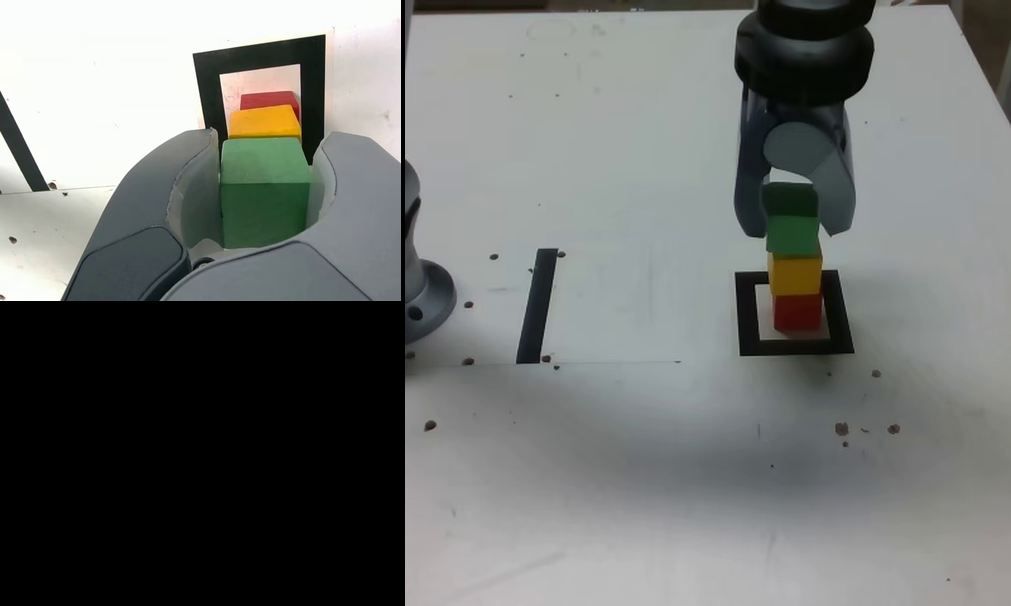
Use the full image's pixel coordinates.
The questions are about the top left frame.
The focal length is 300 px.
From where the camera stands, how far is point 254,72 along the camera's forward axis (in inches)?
8.95

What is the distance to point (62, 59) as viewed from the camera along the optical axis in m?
0.244

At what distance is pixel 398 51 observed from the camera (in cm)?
20.7

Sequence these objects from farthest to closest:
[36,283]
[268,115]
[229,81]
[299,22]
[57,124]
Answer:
[36,283]
[57,124]
[229,81]
[299,22]
[268,115]

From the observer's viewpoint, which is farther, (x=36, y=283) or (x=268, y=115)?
(x=36, y=283)

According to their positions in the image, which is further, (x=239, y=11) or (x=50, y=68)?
(x=50, y=68)

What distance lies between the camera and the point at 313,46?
0.701ft

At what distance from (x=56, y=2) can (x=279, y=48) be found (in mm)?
168

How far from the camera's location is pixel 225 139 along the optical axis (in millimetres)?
255

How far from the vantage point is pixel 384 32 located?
20.3 cm

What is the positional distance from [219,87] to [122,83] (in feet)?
0.260

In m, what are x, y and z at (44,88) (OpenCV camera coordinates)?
(-0.131, -0.052, 0.257)

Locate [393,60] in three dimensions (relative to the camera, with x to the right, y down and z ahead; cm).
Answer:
(14.0, -6.6, 21.0)

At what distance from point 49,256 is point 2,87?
0.200 metres

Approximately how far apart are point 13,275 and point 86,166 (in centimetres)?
21.0

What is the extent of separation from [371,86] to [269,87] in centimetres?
7.6

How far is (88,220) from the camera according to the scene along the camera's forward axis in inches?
12.48

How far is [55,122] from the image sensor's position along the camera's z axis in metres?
0.270

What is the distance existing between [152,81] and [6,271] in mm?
318

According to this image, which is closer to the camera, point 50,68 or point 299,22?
point 299,22

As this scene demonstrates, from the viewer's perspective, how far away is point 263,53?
8.68 inches

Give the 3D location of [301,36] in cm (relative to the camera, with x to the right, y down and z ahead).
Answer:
(7.3, -8.2, 21.2)

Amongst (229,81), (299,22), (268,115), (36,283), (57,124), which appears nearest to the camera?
(268,115)
